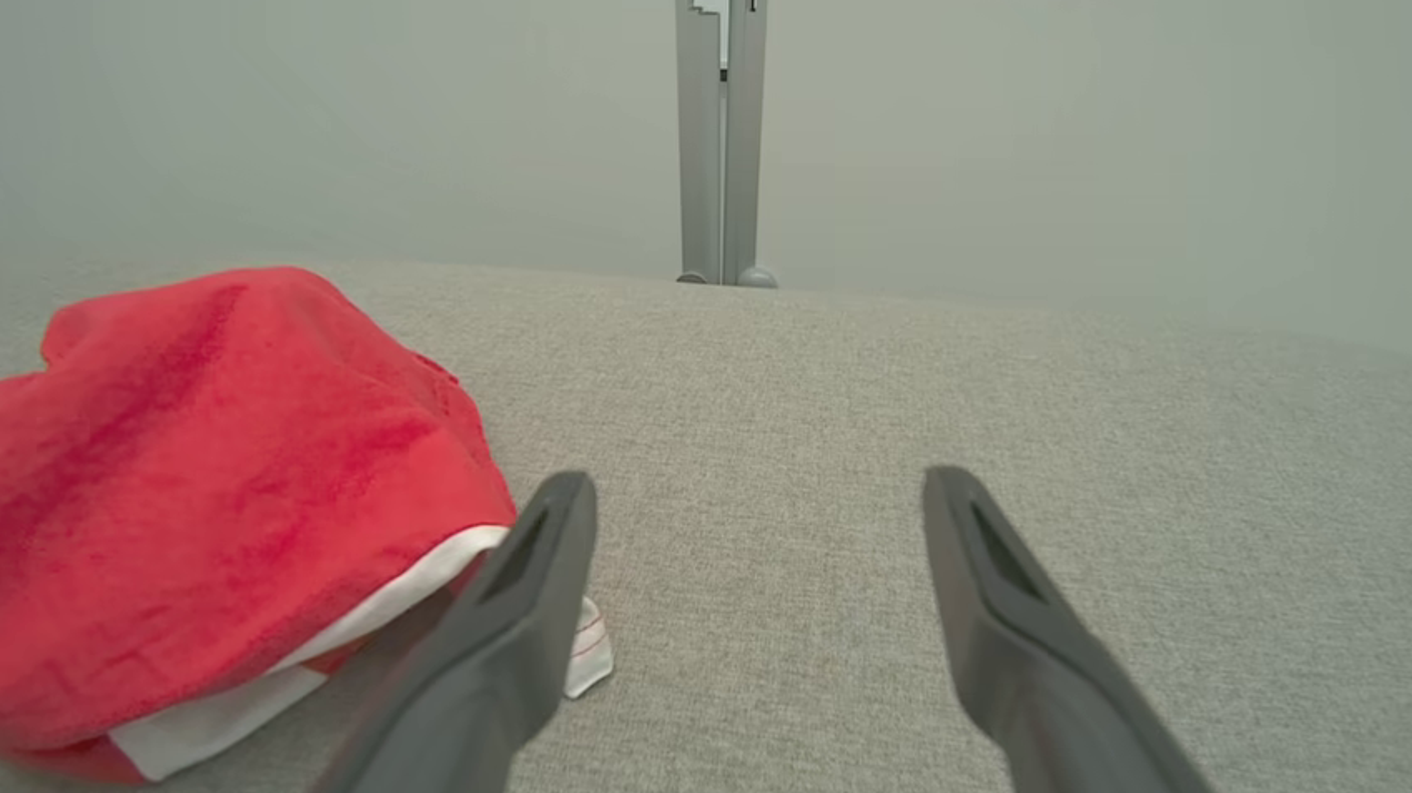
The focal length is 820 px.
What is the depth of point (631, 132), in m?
0.630
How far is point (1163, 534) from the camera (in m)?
0.276
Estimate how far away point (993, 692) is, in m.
0.083
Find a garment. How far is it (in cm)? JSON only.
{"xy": [118, 549], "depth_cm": 17.4}
